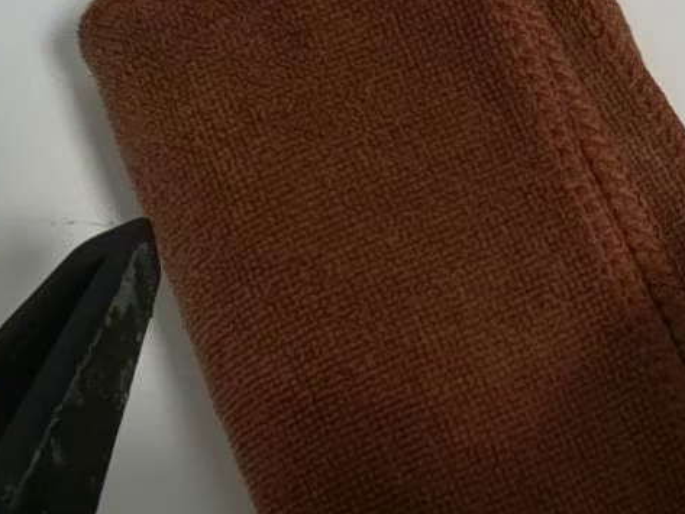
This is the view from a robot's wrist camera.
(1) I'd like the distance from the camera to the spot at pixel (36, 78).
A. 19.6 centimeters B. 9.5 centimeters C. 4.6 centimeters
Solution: A
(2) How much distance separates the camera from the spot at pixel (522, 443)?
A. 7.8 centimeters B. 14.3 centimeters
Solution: B
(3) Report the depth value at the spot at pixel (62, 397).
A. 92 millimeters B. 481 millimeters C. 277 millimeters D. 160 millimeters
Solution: A
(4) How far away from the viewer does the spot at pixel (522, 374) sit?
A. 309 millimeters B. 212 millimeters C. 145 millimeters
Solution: C
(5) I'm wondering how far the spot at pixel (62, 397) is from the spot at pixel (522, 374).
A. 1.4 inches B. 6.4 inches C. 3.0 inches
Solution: C
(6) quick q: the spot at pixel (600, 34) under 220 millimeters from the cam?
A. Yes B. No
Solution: A
